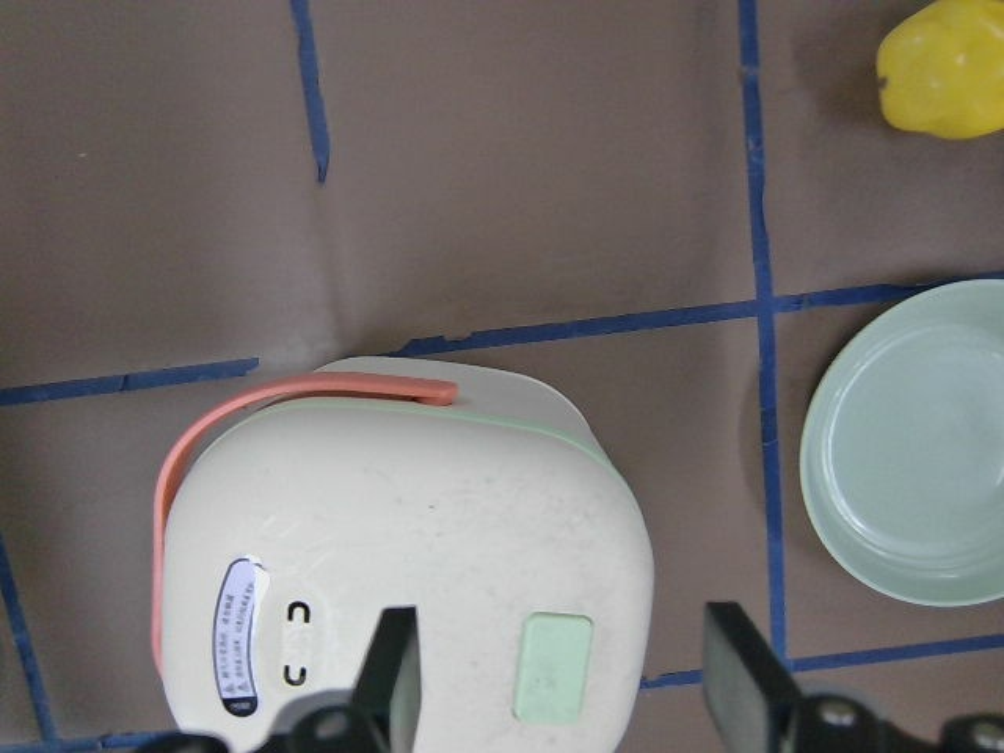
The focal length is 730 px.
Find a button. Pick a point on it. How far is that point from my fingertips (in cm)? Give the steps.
Where the fingertips would meet: pixel (560, 644), depth ≈ 16.0 cm
Button: pixel (554, 667), depth ≈ 26.7 cm
Forward = object depth − fingertip depth = 26.7 − 16.0 = 10.7 cm
Right of the fingertips ≈ 0.5 cm
Down from the fingertips ≈ 4.9 cm
Total distance = √(forward² + right² + down²) = √(10.7² + 0.5² + 4.9²) = 11.8 cm
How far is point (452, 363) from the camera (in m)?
0.403
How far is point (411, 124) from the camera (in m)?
0.402
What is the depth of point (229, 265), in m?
0.415
